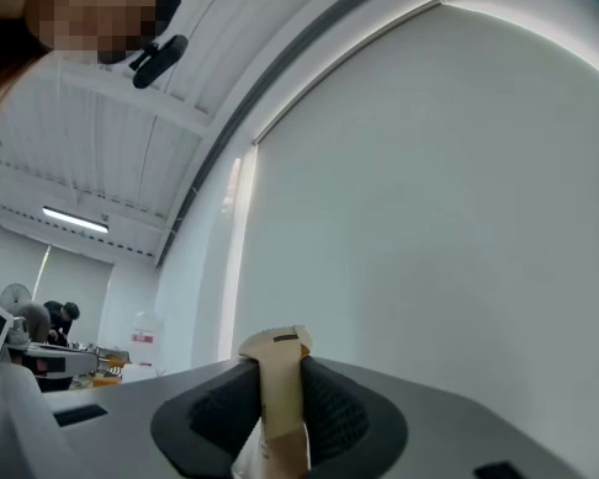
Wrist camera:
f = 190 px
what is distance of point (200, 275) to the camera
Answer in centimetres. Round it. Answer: Roughly 77 cm.
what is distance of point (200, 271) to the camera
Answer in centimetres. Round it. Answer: Roughly 79 cm.
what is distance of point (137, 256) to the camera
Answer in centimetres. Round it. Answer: Roughly 378 cm.
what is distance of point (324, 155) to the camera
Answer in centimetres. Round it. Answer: Roughly 72 cm.
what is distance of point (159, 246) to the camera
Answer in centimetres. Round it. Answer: Roughly 319 cm.
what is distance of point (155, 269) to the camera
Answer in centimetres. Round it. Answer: Roughly 402 cm.
